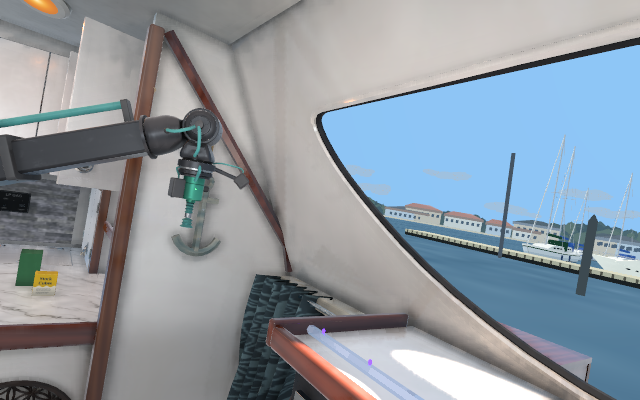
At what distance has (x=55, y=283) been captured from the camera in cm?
123.0

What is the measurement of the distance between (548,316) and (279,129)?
634.07 inches

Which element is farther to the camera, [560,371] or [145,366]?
[145,366]

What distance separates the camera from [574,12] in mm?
452

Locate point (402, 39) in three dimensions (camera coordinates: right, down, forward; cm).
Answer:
(14.3, -27.7, 66.3)

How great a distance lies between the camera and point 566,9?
0.457 meters

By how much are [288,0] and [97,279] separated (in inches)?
49.42

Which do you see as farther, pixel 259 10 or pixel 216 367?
pixel 216 367

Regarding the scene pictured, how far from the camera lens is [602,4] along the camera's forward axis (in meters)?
0.428

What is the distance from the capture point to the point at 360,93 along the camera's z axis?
2.596 feet

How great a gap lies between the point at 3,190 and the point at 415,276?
1894mm

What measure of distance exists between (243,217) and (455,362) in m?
0.792

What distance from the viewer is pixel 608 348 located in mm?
11013

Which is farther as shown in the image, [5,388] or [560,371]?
[5,388]

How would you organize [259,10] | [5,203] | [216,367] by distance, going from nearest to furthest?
[259,10], [216,367], [5,203]

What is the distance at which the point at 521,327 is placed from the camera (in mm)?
11704

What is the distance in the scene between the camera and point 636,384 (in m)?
8.395

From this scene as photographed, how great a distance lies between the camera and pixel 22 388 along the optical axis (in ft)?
3.315

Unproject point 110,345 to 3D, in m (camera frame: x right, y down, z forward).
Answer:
(-0.579, 0.402, 1.060)

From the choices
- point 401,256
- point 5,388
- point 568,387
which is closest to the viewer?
point 568,387

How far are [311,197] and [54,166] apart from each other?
2.001 feet

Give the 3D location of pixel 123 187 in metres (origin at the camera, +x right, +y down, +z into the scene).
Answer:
(-0.532, -0.034, 1.038)

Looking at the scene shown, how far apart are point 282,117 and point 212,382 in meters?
0.894
